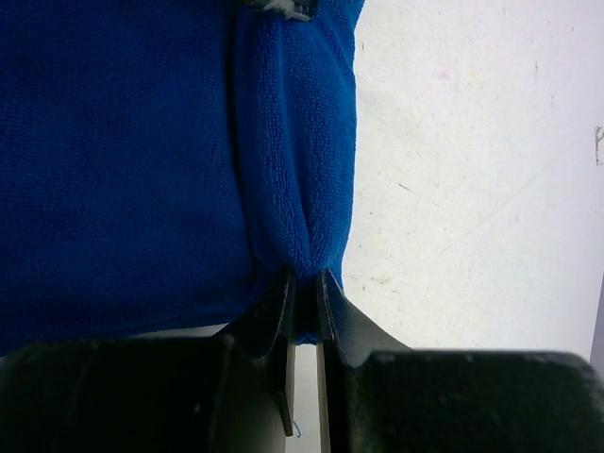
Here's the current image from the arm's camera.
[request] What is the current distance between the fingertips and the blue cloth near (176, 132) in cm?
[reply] The separation between the fingertips and the blue cloth near (176, 132) measures 7.5 cm.
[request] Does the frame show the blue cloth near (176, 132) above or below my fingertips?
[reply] In the frame, the blue cloth near (176, 132) is above the fingertips.
